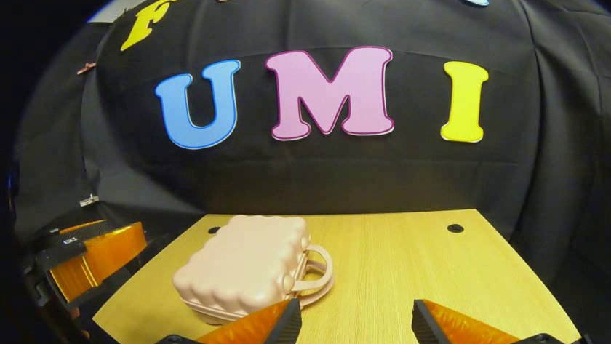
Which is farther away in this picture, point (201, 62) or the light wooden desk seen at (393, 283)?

Point (201, 62).

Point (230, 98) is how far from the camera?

67.7 centimeters.

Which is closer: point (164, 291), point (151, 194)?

Point (164, 291).

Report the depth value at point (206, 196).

86.6 centimeters.

